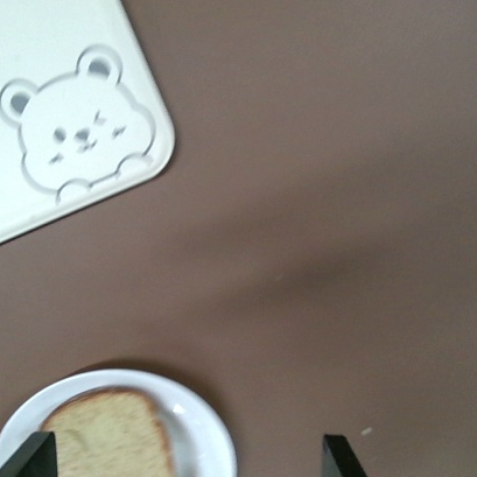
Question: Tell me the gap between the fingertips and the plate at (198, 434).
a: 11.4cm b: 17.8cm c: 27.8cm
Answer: c

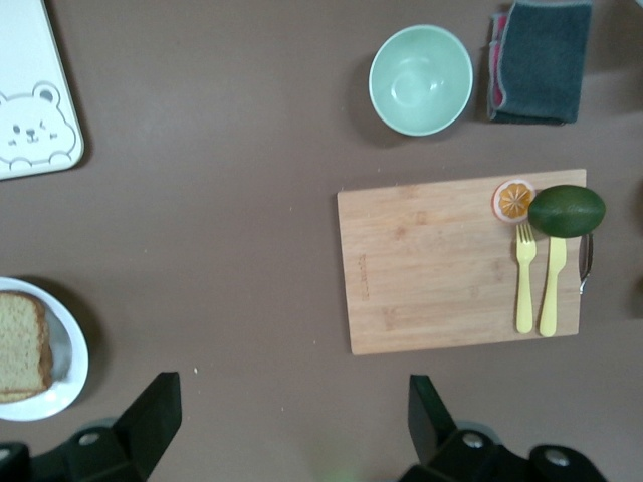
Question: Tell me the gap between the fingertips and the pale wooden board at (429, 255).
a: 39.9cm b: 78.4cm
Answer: a

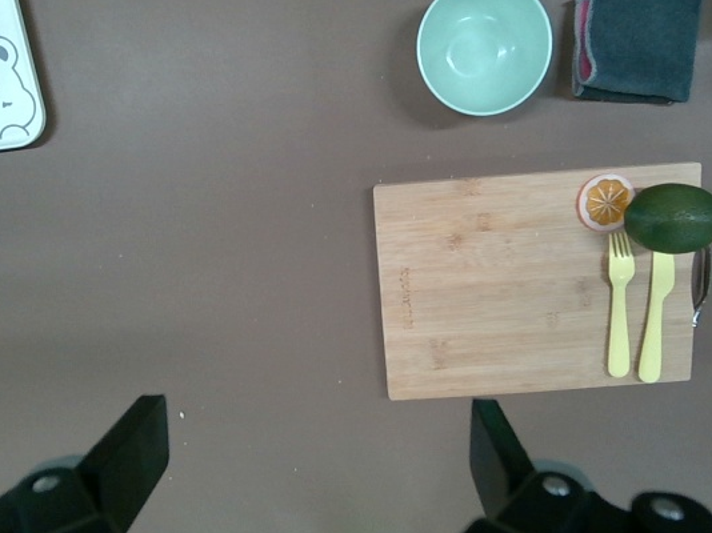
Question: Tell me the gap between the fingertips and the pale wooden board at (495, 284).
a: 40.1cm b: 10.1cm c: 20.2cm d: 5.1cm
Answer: a

